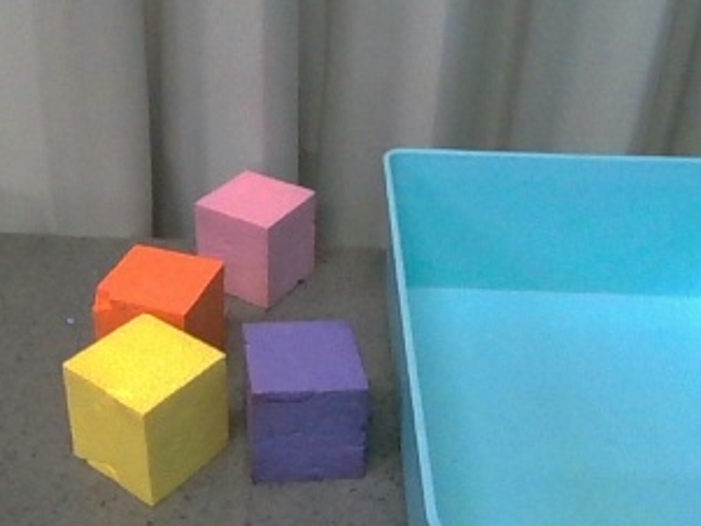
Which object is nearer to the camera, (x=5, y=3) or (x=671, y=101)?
(x=5, y=3)

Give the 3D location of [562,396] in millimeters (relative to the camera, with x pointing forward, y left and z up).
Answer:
(554, -120, -77)

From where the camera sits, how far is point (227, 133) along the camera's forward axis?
2.222 feet

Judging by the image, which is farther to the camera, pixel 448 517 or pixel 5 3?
pixel 5 3

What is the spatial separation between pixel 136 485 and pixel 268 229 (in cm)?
20.2

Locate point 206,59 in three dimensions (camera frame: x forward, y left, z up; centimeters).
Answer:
(65.2, 10.4, 14.5)

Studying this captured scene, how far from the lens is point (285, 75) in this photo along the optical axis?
2.135 ft

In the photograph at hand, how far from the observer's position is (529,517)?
47.2 centimetres

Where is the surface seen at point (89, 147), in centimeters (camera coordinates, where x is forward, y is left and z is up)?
(66.2, 19.1, 8.4)

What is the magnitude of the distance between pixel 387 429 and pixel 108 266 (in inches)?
9.75

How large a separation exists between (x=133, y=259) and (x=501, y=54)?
316 millimetres

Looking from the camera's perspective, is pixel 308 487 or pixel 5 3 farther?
pixel 5 3

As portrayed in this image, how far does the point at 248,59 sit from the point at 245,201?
0.328 ft

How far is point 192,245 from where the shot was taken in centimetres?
68.4

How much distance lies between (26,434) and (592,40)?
0.457 m

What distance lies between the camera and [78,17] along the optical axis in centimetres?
60.9

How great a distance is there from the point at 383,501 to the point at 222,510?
81 millimetres

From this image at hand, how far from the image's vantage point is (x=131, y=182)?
688 mm

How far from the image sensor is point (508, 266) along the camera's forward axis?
64.5cm

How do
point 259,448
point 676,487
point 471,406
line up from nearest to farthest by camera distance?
1. point 259,448
2. point 676,487
3. point 471,406

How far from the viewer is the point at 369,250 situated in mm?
698

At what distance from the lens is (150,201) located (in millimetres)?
714

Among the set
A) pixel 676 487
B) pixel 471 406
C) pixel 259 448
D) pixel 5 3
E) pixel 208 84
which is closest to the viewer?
pixel 259 448
